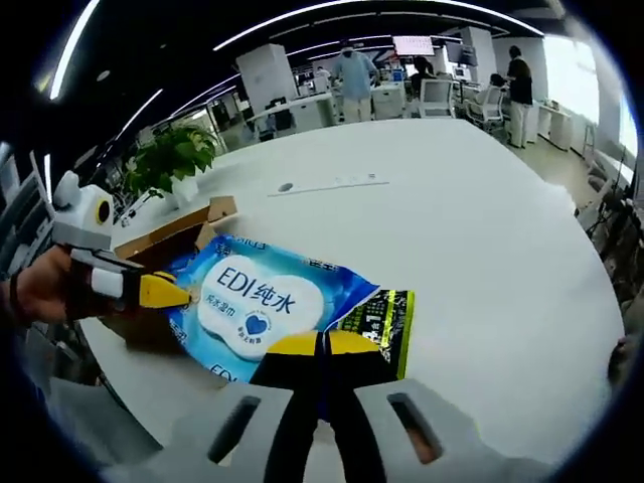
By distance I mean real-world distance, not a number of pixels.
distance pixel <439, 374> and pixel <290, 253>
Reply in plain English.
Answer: The distance of pixel <439, 374> from pixel <290, 253> is about 190mm.
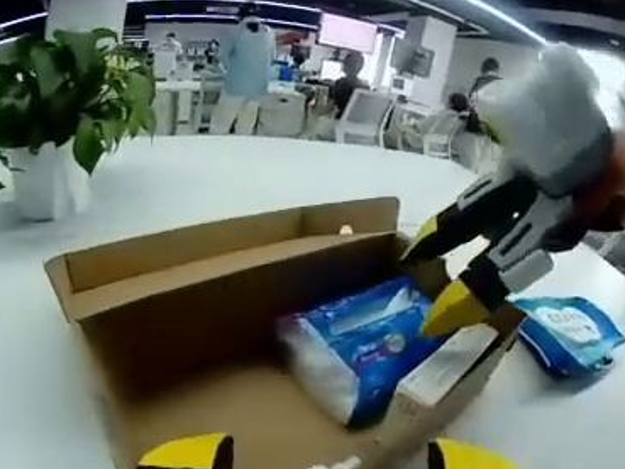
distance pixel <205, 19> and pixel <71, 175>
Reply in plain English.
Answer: The distance of pixel <205, 19> from pixel <71, 175> is about 6180mm.
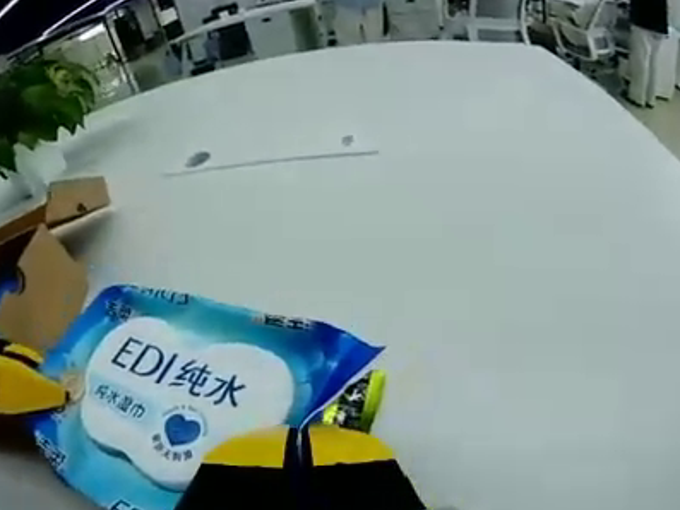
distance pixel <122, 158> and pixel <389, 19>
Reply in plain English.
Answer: The distance of pixel <122, 158> from pixel <389, 19> is about 2500mm.
